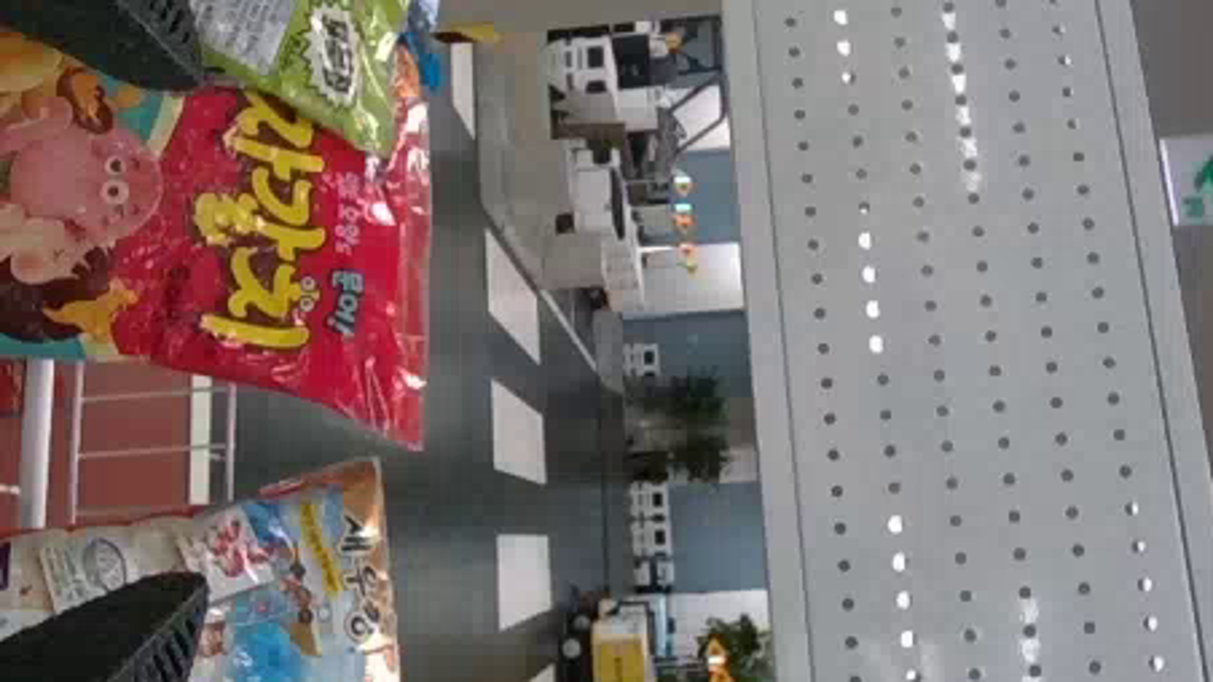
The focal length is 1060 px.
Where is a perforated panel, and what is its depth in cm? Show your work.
Position in the image: (978, 361)
Edges: (758, 419), (1188, 360)
Size in pixels = √((1188 - 758)² + (419 - 360)²) = 434 px
Physical size ≈ 18.9 cm
Distance = focal length · physical size / size in pixels = 1060 · 18.9 / 434 = 46.2 cm
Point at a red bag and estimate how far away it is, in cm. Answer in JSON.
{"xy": [148, 213], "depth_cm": 41.8}
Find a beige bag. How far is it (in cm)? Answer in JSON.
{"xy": [291, 632], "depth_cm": 42.1}
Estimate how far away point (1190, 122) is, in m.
2.389
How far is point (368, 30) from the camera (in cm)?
51.0
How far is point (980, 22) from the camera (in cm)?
49.8
